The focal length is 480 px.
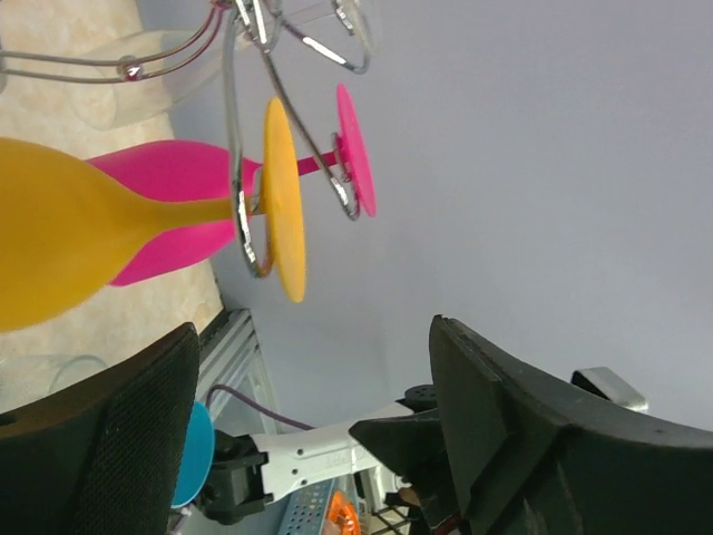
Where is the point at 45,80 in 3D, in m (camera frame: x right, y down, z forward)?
(-0.312, -0.187, 0.456)

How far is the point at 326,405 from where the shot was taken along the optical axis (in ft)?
2.922

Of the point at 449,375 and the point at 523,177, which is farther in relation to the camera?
the point at 523,177

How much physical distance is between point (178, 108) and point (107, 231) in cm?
60.6

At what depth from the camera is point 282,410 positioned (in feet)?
3.018

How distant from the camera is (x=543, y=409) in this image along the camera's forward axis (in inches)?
3.23

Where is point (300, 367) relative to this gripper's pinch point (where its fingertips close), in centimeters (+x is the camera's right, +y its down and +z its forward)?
(-9.2, 16.1, 71.8)

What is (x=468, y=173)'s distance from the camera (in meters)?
0.662

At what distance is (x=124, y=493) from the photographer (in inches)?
3.38

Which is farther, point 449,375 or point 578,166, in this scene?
point 578,166

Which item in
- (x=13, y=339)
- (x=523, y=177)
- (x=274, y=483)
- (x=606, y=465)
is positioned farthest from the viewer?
(x=523, y=177)

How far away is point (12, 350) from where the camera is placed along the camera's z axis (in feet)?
1.332

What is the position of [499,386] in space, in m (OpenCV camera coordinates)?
(0.028, 0.023, 0.096)

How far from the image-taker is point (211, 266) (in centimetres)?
73.6

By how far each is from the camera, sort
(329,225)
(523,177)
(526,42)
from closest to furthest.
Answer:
(526,42)
(523,177)
(329,225)

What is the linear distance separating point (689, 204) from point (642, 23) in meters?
0.224

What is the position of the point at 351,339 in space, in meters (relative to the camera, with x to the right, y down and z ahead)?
(-0.010, 0.122, 0.818)

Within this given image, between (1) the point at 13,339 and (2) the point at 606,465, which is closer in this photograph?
(2) the point at 606,465

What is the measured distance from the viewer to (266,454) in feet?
1.728

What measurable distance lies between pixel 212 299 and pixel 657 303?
2.083ft

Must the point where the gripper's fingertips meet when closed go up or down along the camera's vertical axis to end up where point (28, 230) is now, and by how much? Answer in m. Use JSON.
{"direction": "up", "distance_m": 0.031}

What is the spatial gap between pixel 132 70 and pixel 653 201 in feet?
2.034

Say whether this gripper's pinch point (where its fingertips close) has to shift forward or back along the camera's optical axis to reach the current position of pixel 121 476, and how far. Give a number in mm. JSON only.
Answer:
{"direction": "back", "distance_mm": 64}

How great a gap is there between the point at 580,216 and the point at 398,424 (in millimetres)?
452

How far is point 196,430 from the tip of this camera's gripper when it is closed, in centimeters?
31.9

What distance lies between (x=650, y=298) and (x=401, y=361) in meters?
0.369

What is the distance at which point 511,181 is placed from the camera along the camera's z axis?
65.4cm
